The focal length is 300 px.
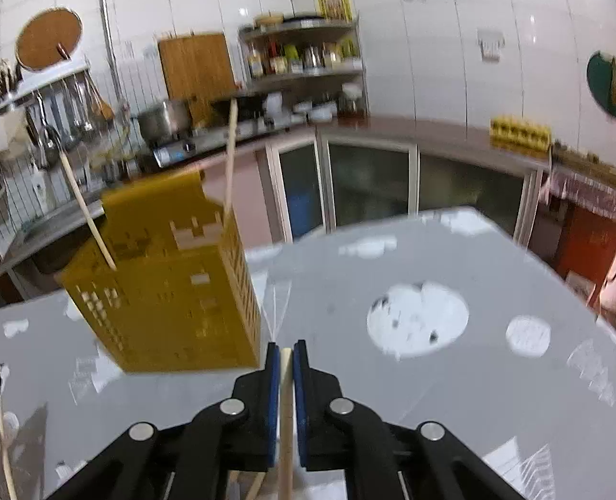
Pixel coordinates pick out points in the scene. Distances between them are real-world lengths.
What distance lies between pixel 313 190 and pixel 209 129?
629mm

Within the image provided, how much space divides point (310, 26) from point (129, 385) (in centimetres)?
188.7

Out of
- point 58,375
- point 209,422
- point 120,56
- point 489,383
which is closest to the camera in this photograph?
point 209,422

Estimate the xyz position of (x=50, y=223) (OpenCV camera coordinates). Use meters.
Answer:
(-0.962, -0.126, 0.799)

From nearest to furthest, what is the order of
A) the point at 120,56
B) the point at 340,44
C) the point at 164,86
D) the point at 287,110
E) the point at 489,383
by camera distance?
the point at 489,383
the point at 120,56
the point at 164,86
the point at 340,44
the point at 287,110

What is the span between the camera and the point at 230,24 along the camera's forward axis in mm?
1426

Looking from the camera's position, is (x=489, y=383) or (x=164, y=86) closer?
(x=489, y=383)

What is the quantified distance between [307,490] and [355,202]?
147.2cm

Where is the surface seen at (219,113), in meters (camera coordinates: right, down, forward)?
(-0.434, -0.709, 1.349)

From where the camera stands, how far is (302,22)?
4.492 ft

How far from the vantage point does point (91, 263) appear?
226 millimetres

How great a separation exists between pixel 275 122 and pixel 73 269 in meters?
1.294

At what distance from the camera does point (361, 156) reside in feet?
4.425

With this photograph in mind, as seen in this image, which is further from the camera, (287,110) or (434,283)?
(287,110)

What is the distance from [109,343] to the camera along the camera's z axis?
0.223 metres

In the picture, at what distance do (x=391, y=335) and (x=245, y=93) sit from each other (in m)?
1.355

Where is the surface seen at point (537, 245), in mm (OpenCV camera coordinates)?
(949, -40, 947)

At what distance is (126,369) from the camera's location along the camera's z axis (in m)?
0.244

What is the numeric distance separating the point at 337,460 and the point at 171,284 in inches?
6.91

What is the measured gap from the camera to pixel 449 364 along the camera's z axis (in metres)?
0.228

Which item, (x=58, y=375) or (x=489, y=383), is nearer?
(x=489, y=383)

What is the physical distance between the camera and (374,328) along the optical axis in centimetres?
27.5

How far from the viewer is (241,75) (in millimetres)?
1618
